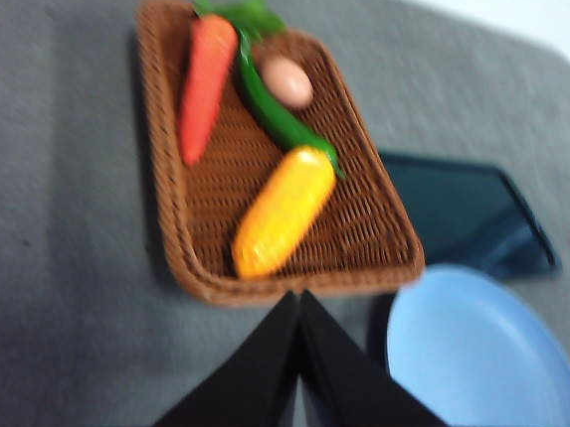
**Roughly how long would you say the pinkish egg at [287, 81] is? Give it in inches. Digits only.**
2.5

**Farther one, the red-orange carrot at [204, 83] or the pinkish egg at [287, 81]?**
pinkish egg

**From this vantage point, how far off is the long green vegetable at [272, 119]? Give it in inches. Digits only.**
16.7

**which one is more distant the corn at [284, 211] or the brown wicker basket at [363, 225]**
brown wicker basket

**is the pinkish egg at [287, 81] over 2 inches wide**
no

